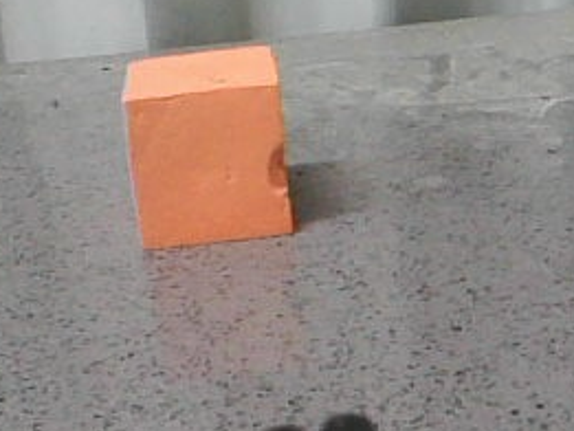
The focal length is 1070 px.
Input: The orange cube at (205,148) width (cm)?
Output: 5.7 cm.
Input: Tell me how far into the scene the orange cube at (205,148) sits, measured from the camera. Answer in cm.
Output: 39.5 cm.
